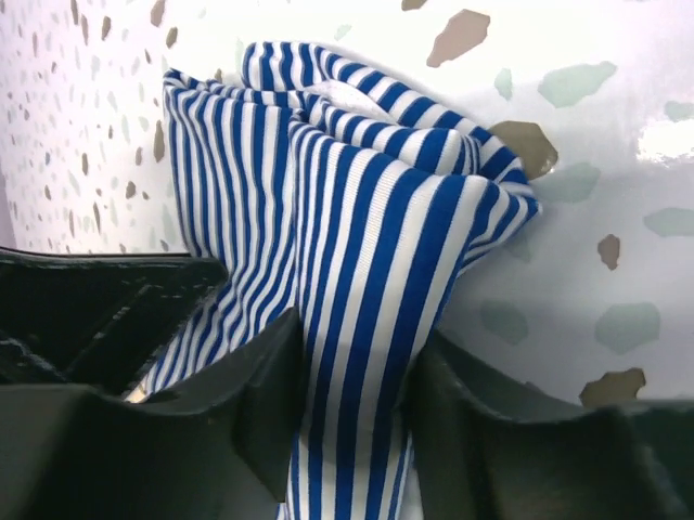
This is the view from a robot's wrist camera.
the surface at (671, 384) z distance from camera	10 cm
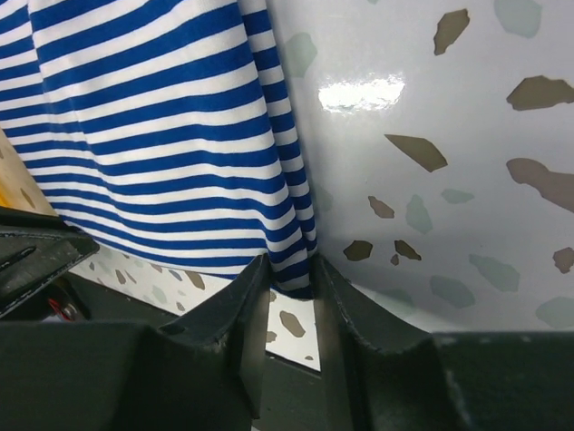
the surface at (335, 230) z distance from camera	14 cm
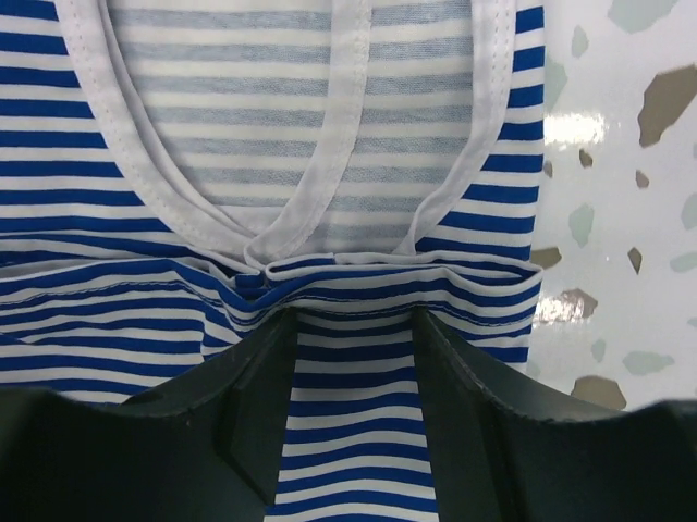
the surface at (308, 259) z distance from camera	14 cm
